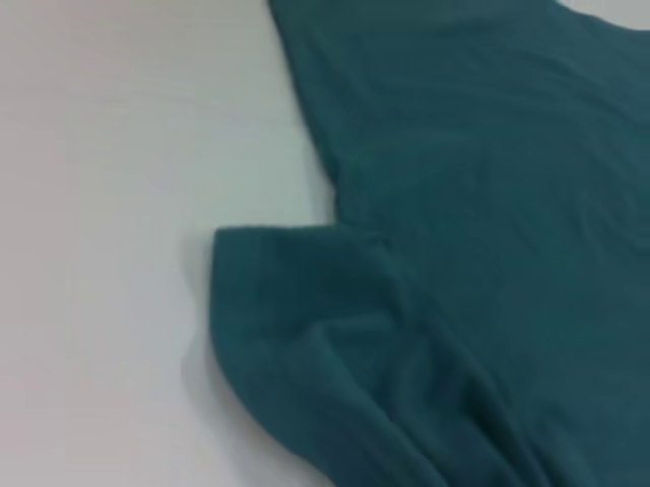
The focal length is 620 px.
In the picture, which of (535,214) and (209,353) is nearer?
(209,353)

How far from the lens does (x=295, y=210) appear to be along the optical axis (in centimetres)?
30.0

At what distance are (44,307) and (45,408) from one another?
0.040 meters

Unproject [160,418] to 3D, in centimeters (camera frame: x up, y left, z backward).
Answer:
(-5.6, 5.2, -20.4)

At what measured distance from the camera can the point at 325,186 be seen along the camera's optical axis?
0.322 meters

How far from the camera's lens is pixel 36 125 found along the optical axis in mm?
285

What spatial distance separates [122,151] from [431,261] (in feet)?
0.511

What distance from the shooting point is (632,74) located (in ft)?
1.948

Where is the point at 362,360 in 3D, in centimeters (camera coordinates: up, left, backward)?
(-4.5, -1.7, -24.6)

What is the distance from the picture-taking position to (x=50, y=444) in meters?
0.187

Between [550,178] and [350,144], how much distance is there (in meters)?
0.137

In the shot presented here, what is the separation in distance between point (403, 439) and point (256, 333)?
0.220ft

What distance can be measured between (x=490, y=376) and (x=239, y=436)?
109 millimetres

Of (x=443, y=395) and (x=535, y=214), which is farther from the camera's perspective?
(x=535, y=214)

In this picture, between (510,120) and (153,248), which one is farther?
(510,120)

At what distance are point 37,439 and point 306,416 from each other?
0.086m

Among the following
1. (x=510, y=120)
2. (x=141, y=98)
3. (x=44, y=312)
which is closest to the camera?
(x=44, y=312)

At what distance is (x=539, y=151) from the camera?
0.418 metres

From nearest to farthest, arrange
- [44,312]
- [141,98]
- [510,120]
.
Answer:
1. [44,312]
2. [141,98]
3. [510,120]

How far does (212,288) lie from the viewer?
246 millimetres

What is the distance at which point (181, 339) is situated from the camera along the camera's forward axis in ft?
0.747

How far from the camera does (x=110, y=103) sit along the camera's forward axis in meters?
0.313

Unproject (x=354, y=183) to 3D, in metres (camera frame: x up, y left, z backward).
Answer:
(0.034, -0.019, -0.328)
